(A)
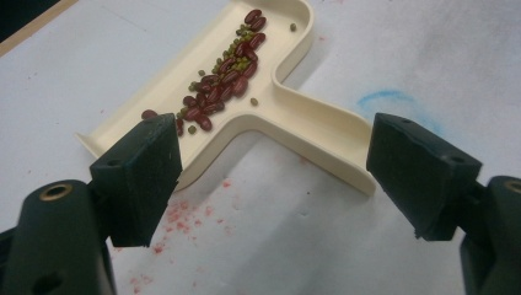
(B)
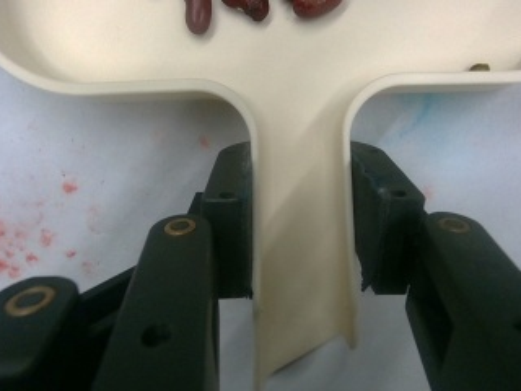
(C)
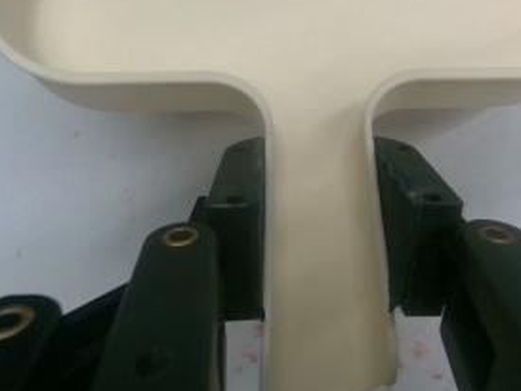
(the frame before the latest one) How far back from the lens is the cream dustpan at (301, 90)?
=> 101 millimetres.
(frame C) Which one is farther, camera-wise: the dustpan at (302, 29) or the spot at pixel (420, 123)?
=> The spot at pixel (420, 123).
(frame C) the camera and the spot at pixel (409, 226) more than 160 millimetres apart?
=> No.
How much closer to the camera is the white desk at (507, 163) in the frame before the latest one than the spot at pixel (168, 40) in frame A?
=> 137 millimetres.
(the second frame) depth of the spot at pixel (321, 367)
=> 99 millimetres.
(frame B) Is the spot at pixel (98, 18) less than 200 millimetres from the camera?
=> Yes.
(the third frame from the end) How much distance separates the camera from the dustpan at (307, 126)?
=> 161 millimetres.
